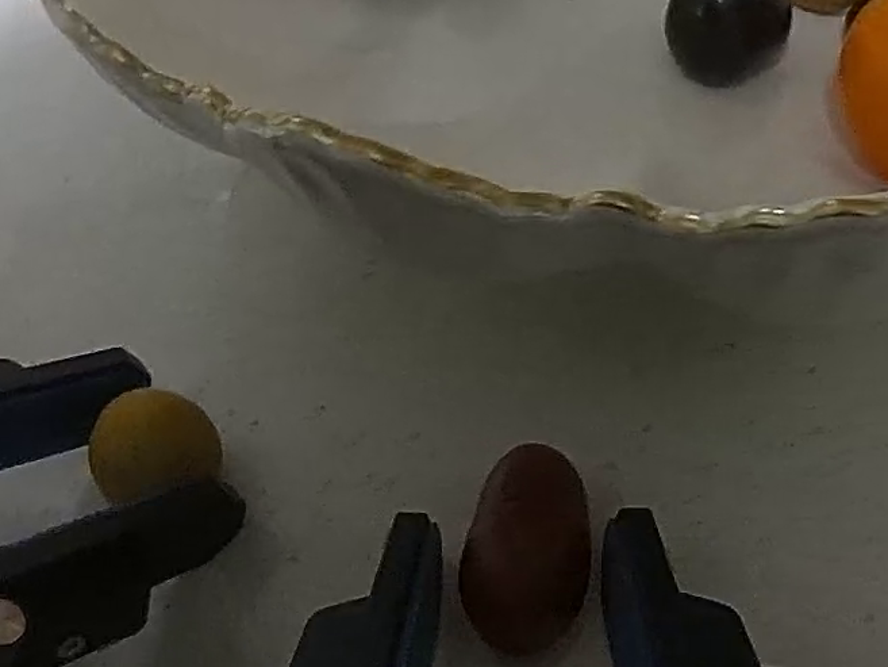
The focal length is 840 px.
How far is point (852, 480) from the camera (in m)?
0.132
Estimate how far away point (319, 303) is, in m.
0.159
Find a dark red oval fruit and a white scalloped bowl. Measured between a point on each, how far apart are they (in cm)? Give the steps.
Dark red oval fruit: pixel (526, 549), depth: about 11.4 cm
White scalloped bowl: pixel (504, 115), depth: about 17.5 cm
Gap in the image plane: about 7.5 cm
Depth gap = 17.5 - 11.4 = 6.1 cm
Straight-line distance = sqrt(gap in the image plane^2 + depth gap^2) = sqrt(7.5^2 + 6.1^2) = 9.7 cm
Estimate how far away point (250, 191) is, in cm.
17.8
